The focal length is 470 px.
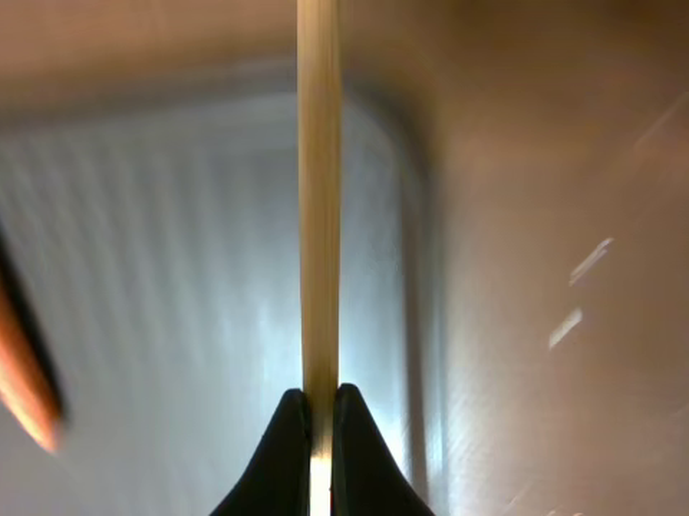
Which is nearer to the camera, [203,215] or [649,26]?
[649,26]

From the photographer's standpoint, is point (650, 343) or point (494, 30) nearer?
point (494, 30)

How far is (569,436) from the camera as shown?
202 millimetres

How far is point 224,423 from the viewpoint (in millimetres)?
222

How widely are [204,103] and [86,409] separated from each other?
0.169m

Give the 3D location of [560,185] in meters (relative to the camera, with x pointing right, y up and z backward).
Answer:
(0.078, 0.027, -0.176)

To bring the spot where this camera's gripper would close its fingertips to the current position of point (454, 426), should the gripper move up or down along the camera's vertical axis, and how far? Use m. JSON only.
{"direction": "down", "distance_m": 0.039}

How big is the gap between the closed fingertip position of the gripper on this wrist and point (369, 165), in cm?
11.0

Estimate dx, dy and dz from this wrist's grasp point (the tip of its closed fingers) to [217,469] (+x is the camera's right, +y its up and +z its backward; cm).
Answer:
(-5.6, -7.2, -13.5)

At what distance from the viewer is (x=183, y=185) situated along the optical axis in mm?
192

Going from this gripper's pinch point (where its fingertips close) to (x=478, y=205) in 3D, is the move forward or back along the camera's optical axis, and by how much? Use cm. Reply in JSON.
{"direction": "forward", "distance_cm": 8.8}

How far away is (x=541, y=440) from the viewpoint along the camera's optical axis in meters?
0.204

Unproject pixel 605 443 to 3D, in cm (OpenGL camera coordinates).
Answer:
(10.7, -7.7, -20.1)

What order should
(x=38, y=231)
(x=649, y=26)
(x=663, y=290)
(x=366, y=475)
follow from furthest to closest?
(x=38, y=231)
(x=663, y=290)
(x=649, y=26)
(x=366, y=475)

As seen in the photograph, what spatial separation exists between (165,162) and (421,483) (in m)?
0.183

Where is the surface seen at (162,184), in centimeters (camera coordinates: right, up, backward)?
(-7.8, 3.2, -19.3)

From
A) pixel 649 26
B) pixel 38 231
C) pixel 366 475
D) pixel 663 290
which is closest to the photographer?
pixel 366 475

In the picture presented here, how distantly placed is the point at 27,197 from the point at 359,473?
214 millimetres

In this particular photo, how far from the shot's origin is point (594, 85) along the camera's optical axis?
0.545 feet

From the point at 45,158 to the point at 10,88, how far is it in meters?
0.035

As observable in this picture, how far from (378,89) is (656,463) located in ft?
0.617

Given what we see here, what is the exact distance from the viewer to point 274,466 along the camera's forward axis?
62 mm

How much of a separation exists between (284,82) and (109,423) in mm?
191

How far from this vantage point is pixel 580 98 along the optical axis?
168 mm

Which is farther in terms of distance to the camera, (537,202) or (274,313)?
(274,313)

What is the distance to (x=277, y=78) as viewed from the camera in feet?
0.587

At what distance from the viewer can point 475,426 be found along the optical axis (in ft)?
0.679
